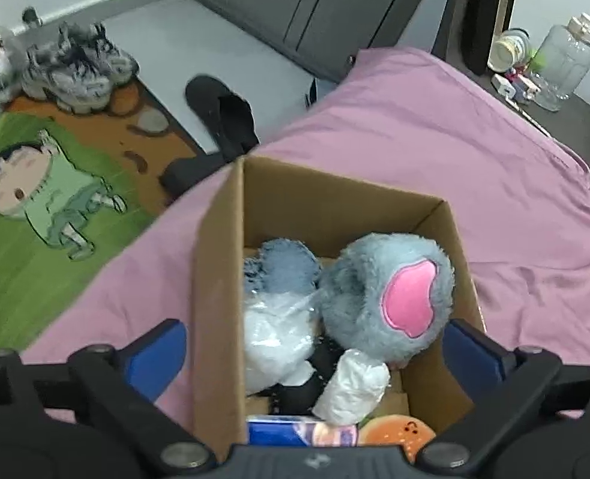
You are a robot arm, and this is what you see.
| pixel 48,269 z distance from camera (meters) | 0.744 |
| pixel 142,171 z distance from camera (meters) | 0.943 |
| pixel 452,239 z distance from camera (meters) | 0.302 |
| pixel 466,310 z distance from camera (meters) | 0.276 |
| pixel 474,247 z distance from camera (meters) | 0.436 |
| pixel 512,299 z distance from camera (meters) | 0.412 |
